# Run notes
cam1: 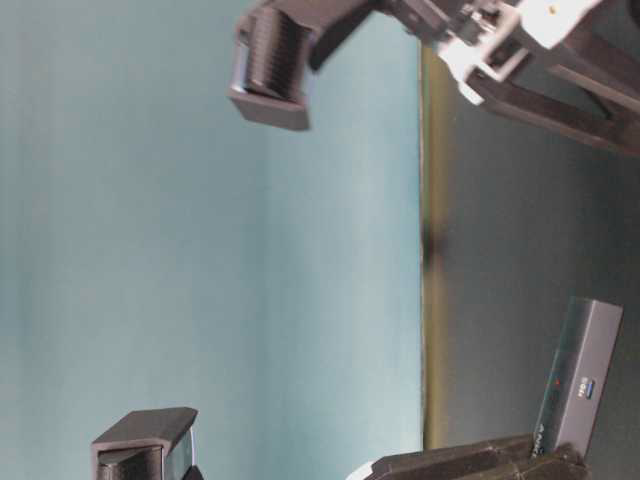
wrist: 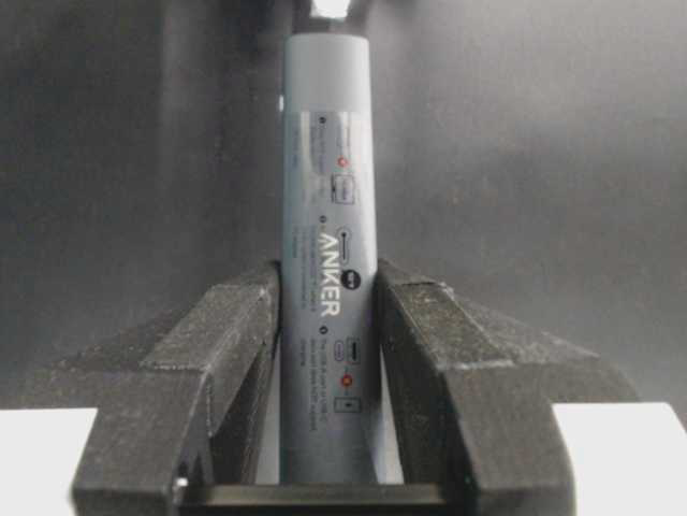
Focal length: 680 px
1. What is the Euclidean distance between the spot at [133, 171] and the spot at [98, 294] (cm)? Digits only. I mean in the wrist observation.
4.6
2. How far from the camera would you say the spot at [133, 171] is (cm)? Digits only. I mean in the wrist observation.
25.0
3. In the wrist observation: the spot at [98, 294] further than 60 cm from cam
No
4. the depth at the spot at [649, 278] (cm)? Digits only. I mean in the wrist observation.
26.3
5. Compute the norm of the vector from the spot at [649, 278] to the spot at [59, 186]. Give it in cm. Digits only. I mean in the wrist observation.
22.4
